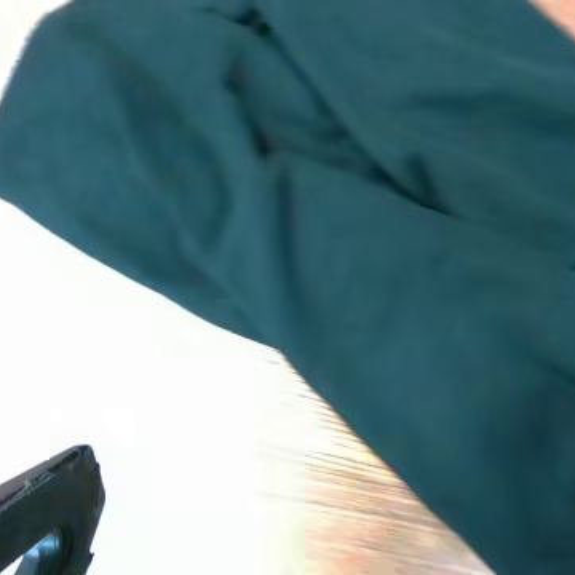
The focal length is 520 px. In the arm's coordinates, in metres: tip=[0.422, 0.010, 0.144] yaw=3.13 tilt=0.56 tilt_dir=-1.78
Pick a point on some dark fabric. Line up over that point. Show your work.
Dark fabric: pixel (553, 286)
Where the gripper would land: (315, 389)
Offset right in the image ≈ 0.122 m
Offset up in the image ≈ 0.051 m
Image right, in the arm's axes = (cos(yaw), sin(yaw)) = (cos(3.13), sin(3.13)) = (-1.000, 0.012)
Image up, in the arm's axes = (-sin(yaw), cos(yaw)) = (-0.012, -1.000)
Move = offset right × image right + offset up × image up = 0.122 × (-1.000, 0.012) + 0.051 × (-0.012, -1.000) = (-0.123, -0.050) m
Goal = tip + move = (0.422, 0.010) + (-0.123, -0.050) = (0.299, -0.040) m
Length of the move = √((-0.123)² + (-0.050)²) = 0.133 m
Already lined up (within 0.02 m)? 0.133 ≥ 0.02, so no
